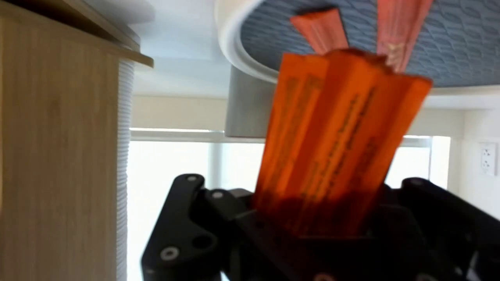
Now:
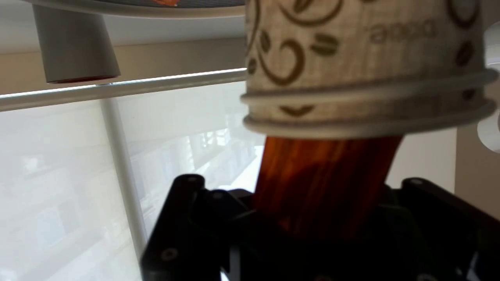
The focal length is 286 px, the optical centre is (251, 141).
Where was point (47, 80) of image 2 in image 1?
[227, 135]
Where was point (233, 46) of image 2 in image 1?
hidden
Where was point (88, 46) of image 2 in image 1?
[269, 110]
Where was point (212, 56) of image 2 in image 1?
hidden
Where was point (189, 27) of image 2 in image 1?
hidden
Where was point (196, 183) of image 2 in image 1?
moved
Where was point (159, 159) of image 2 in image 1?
hidden
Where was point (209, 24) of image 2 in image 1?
hidden
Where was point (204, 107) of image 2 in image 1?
hidden
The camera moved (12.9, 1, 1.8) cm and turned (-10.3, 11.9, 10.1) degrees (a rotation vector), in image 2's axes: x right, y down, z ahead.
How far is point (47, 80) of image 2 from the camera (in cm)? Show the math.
Same point in image 1: (227, 135)
Lens distortion: small
Corrected for the turn = (227, 135) rotated by (10.3, -11.9, -10.1) degrees = (159, 92)
Shift in x = 159 − 47 = 112 px
Pixels from centre = 159 − 251 = -92 px
Depth = (focal length × move right − pixels from centre × move ahead) ÷ shift = (286 × 12.9 − (-92) × 1.8) ÷ 112 = (3689.4 − (-165.6)) ÷ 112 = 3855 ÷ 112 = 34.4 cm
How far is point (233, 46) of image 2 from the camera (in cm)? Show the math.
Same point in image 1: hidden, so can't triangulate
Depth ≈ 97.1 cm
